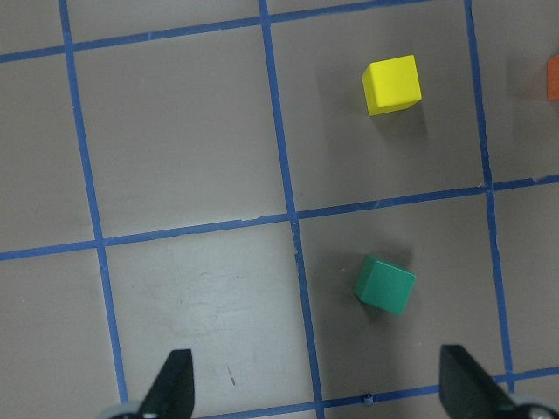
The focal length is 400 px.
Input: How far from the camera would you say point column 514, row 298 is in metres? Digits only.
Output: 0.501
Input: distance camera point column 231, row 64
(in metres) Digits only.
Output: 0.490
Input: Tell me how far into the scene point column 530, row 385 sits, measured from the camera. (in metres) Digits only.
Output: 0.506
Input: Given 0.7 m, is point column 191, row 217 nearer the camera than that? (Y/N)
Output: Y
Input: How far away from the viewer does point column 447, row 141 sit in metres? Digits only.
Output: 0.493
